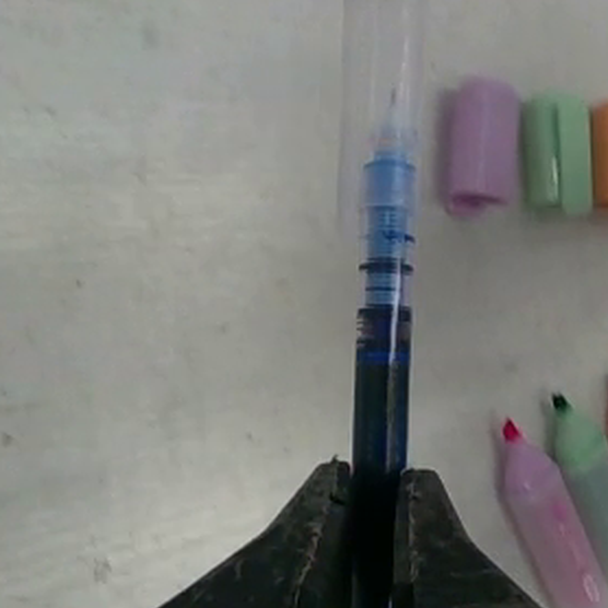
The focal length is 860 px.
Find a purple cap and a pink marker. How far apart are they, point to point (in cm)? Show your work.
Purple cap: at (482, 169), depth ≈ 28.9 cm
Pink marker: at (541, 508), depth ≈ 31.7 cm
Gap in the image plane ≈ 12.0 cm
Depth gap = 31.7 - 28.9 = 2.8 cm
Distance = sqrt(gap in the image plane^2 + depth gap^2) = sqrt(12.0^2 + 2.8^2) = 12.3 cm
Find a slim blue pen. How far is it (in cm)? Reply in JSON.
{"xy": [386, 20], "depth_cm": 28.2}
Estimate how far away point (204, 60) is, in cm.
25.0
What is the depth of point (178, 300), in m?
0.25
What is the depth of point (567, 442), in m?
0.33
